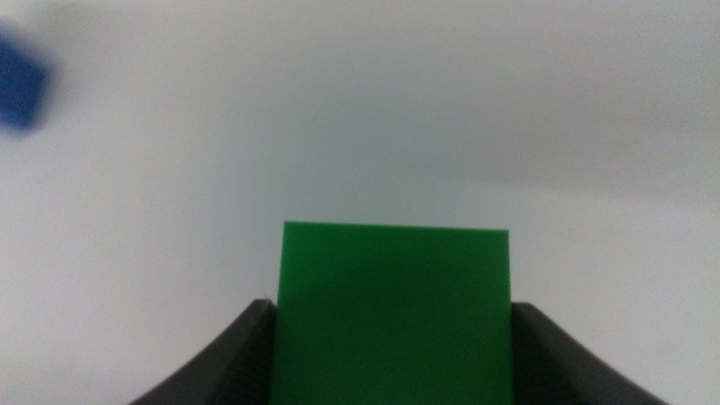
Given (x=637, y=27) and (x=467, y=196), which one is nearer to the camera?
(x=467, y=196)

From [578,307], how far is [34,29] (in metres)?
0.384

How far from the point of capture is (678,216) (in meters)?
0.287

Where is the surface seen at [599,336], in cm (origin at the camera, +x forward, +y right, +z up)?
(26.8, 12.9, -6.9)

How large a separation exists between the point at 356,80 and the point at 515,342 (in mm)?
244

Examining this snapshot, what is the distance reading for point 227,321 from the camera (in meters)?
0.278

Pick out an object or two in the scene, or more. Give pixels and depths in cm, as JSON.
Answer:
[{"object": "green cube", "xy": [392, 309], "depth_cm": 11.0}, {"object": "blue cube", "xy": [20, 68], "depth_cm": 31.8}]

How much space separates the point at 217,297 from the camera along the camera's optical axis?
282 millimetres

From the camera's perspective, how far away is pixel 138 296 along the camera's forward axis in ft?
0.932

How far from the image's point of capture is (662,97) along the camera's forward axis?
0.312m

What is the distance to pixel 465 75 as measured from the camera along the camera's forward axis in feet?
1.055

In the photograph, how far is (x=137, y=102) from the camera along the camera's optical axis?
0.323 meters

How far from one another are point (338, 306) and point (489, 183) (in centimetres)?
20.8

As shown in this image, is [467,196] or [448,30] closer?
[467,196]

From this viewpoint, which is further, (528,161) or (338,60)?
(338,60)

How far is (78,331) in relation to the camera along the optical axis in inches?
11.00

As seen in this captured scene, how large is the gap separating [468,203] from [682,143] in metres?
0.132

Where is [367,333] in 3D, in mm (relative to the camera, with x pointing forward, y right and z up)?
(108, 3, -27)
